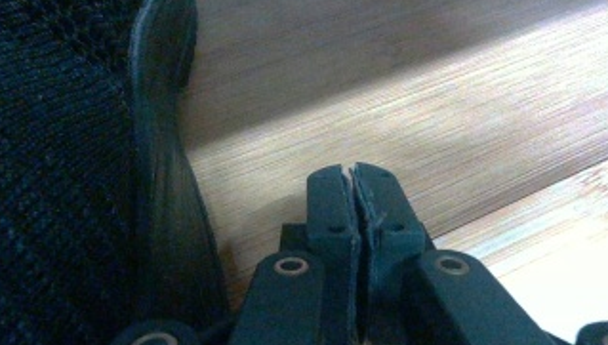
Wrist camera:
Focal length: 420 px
Query: What is the depth value of the spot at (x=294, y=162)?
Result: 0.128 meters
Query: Can you tell how far the spot at (x=506, y=191) is from the camera?
Result: 0.118 meters
Query: In this picture, how far from the camera is the spot at (x=189, y=16)?
Result: 0.164 meters
